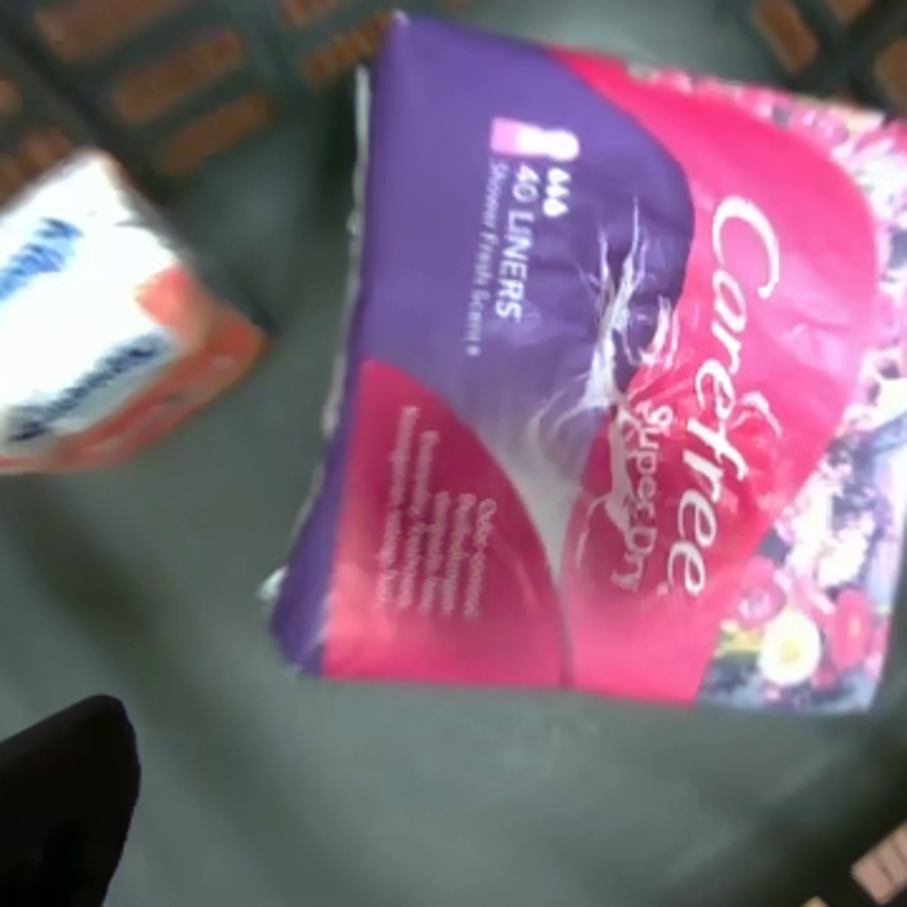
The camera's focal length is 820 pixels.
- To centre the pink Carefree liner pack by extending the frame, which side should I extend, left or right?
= right
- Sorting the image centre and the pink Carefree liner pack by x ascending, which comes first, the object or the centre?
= the centre
